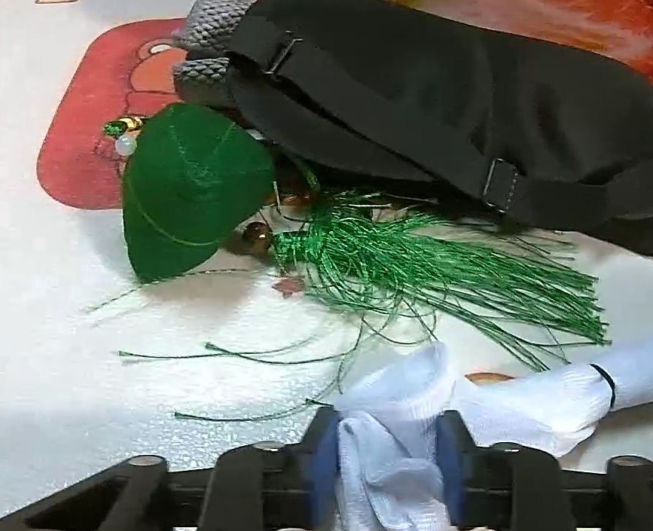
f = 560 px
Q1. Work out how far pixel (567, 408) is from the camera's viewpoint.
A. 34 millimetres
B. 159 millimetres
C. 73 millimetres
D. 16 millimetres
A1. B.

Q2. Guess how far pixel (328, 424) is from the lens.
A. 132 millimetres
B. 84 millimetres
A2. A.

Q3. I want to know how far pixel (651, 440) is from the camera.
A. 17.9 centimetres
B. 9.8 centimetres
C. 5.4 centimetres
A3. A.

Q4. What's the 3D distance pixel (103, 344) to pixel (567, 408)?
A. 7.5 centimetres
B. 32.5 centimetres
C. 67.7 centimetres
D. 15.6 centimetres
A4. D.

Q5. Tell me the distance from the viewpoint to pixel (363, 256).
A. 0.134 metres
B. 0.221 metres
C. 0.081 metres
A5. B.

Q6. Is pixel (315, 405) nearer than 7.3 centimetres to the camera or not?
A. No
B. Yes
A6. A.

